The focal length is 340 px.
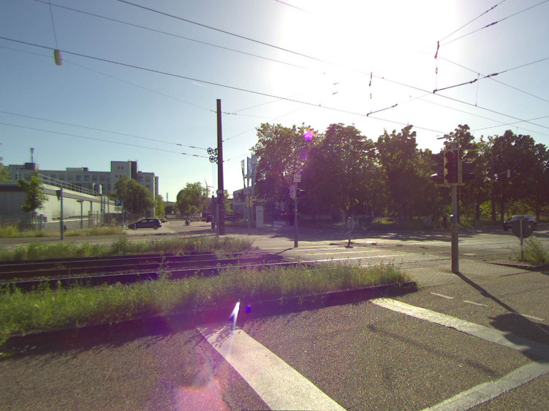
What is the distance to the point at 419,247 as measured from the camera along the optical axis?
14511mm

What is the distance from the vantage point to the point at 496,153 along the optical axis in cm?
5484

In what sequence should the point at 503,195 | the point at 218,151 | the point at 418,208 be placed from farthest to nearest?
the point at 503,195
the point at 418,208
the point at 218,151

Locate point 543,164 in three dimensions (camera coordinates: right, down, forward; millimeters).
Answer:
(46196, -6708, 56937)

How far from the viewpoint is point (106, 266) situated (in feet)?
29.6

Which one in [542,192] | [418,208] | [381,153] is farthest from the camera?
[542,192]

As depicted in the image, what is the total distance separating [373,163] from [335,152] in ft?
23.4

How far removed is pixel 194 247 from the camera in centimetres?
1265

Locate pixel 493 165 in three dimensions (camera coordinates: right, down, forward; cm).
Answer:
(3436, -608, 5224)

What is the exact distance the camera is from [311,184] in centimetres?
4141

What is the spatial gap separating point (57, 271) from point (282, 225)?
112ft

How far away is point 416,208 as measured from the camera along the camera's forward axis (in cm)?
4833

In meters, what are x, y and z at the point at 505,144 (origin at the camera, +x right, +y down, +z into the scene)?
(36.84, -9.35, 52.98)

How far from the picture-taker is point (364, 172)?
40564 mm

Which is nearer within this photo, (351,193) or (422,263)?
(422,263)

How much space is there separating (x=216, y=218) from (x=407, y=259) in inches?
673

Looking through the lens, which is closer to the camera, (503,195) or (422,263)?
(422,263)

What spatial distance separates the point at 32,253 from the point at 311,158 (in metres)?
33.8

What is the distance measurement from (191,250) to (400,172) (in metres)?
34.6

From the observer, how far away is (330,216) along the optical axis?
57753mm

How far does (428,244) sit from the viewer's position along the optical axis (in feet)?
53.5

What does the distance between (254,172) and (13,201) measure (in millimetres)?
28720
